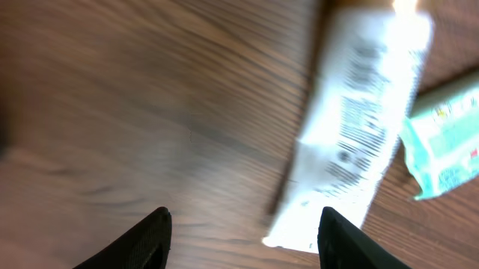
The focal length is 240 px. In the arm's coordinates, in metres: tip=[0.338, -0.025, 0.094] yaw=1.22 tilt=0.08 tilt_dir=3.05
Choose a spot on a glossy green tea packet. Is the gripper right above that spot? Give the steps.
Glossy green tea packet: at (439, 134)
Going straight down, the gripper lands at: (242, 130)
Error right in the image: about 0.129 m
Error up in the image: about 0.011 m
Image right, in the arm's axes = (cos(yaw), sin(yaw)) = (cos(1.22), sin(1.22)) = (0.344, 0.939)
Image up, in the arm's axes = (-sin(yaw), cos(yaw)) = (-0.939, 0.344)
Move = error right * image right + error up * image up = 0.129 * (0.344, 0.939) + 0.011 * (-0.939, 0.344) = (0.034, 0.125) m
Target = tip + move = (0.338, -0.025) + (0.034, 0.125) = (0.372, 0.100) m
Length of the move = sqrt(0.034^2 + 0.125^2) = 0.130 m
Lined up (within 0.02 m)? 0.130 >= 0.02, so no
